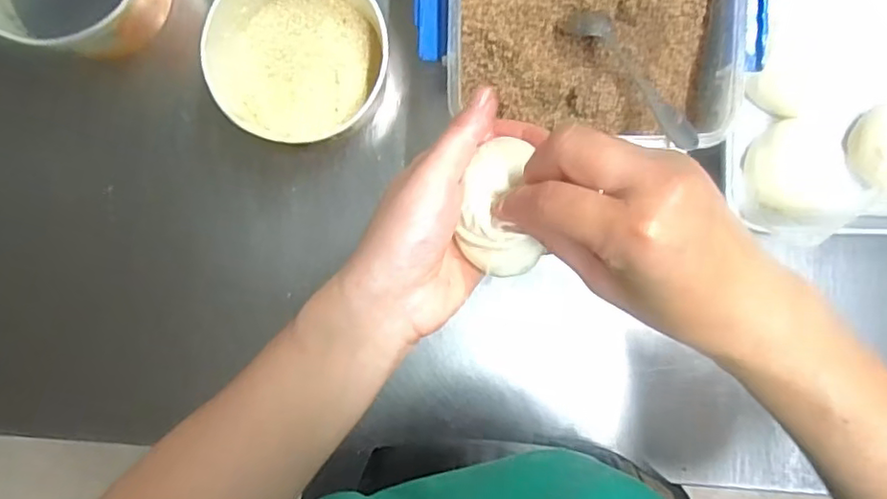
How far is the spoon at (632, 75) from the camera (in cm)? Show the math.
Edge pixels: (571, 13), (698, 143)
True span parallel to the image plane: about 13.1 cm
Span in the image = sqrt((698 - 571)^2 + (143 - 13)^2) = 182 px
Focal length: about 600 px
Distance = focal length * true span / span in the image = 600 * 13.1 / 182 = 43.2 cm
